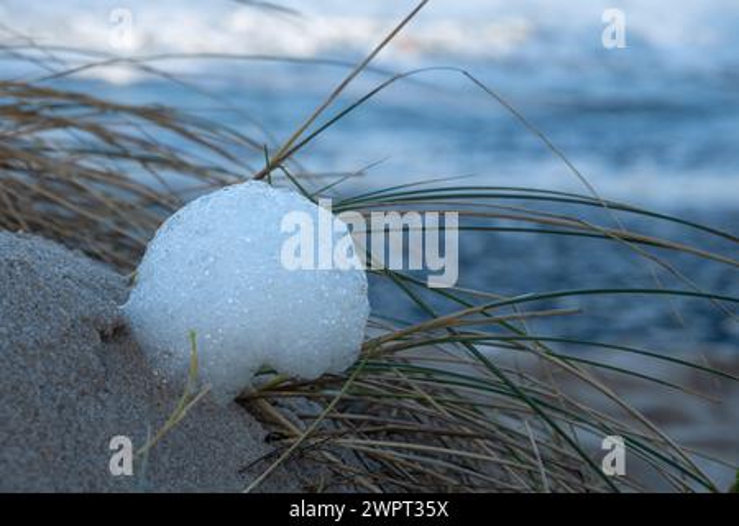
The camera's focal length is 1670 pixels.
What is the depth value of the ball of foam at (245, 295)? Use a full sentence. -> The ball of foam at (245, 295) is at a depth of 777 mm.
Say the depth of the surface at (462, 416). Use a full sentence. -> In camera coordinates, the surface at (462, 416) has a depth of 879 mm.
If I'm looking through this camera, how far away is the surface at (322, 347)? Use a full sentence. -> In camera coordinates, the surface at (322, 347) has a depth of 783 mm.
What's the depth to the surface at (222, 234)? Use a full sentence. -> From where the picture was taken, the surface at (222, 234) is about 791 mm away.
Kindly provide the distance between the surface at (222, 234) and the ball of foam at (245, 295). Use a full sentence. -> The distance from the surface at (222, 234) to the ball of foam at (245, 295) is 34 mm.
